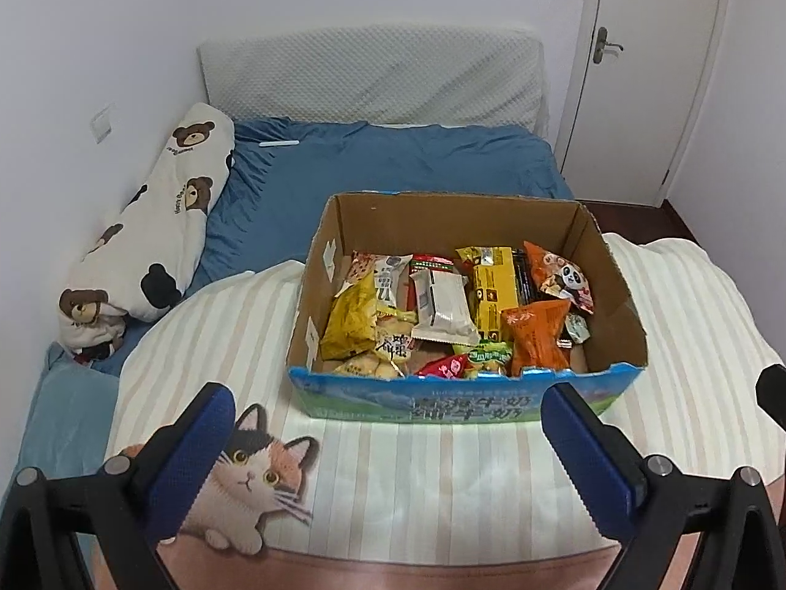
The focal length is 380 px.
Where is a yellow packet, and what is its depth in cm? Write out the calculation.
Location: (351, 330)
Edges: (329, 316), (375, 316)
Apparent size = 375 - 329 = 46 px
Physical size ~ 5.0 cm
Distance from the camera = focal length * physical size / apparent size = 380 * 5.0 / 46 = 41.3 cm
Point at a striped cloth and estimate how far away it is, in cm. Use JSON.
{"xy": [401, 493], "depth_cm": 32.1}
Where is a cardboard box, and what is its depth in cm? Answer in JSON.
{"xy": [357, 222], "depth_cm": 48.7}
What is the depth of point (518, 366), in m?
0.371
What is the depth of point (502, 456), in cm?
33.9
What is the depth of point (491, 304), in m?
0.426
